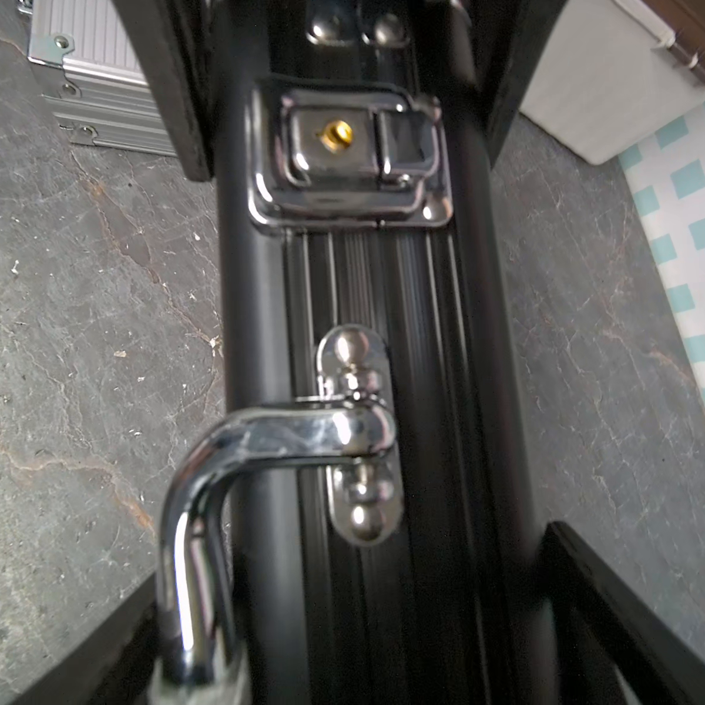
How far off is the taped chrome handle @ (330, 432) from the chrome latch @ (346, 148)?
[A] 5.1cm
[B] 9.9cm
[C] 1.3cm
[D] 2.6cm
[A]
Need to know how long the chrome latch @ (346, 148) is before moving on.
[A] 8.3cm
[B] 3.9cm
[B]
